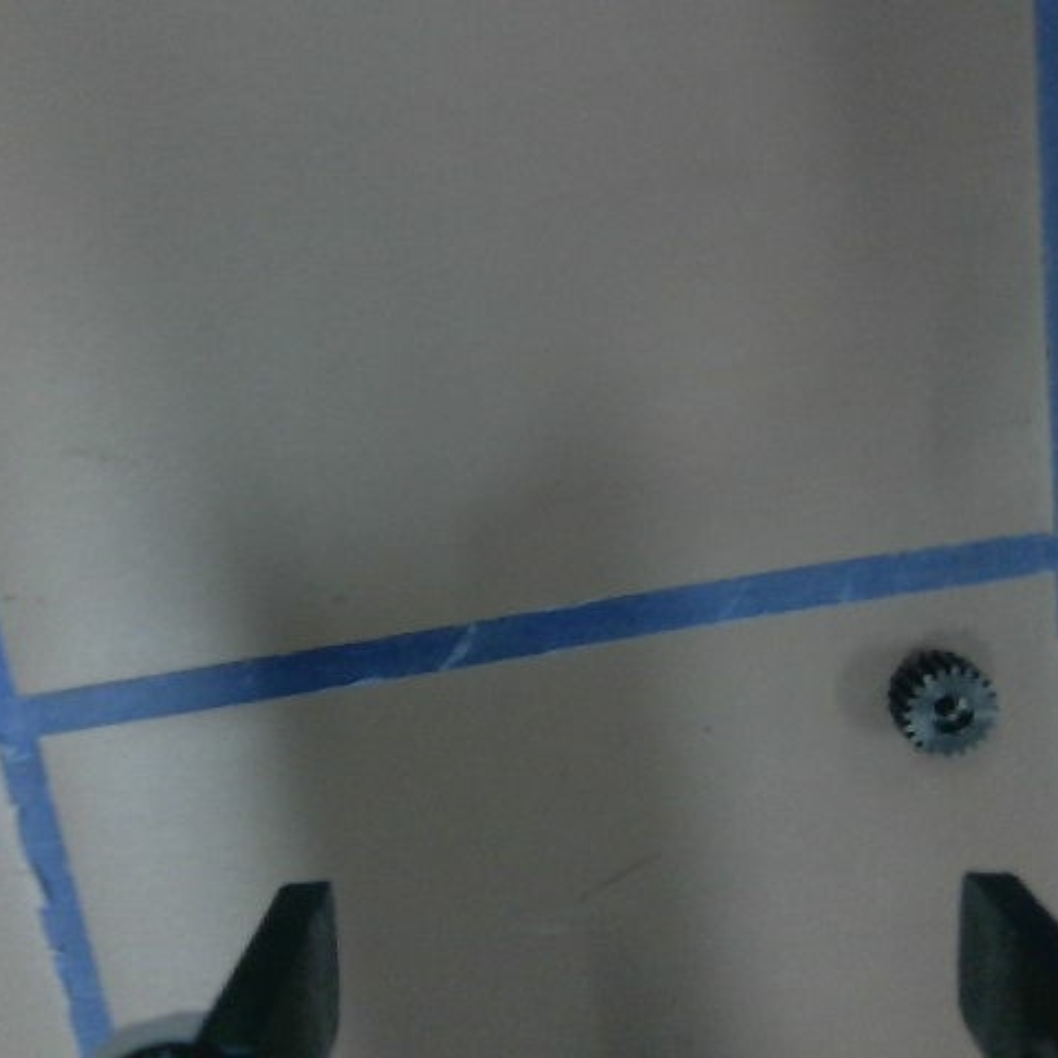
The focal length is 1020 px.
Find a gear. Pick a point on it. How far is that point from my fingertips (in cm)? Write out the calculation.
Where the fingertips would meet: at (640, 899), depth ~ 16.0 cm
Gear: at (942, 708), depth ~ 23.1 cm
Ahead = object depth - fingertip depth = 23.1 - 16.0 = 7.1 cm
Right of the fingertips ~ 7.3 cm
Down from the fingertips ~ -1.8 cm
Straight-line distance = sqrt(ahead**2 + right**2 + down**2) = sqrt(7.1**2 + 7.3**2 + (-1.8)**2) = 10.3 cm
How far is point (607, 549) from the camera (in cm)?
22.6
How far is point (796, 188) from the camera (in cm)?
21.1
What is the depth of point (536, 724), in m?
0.23
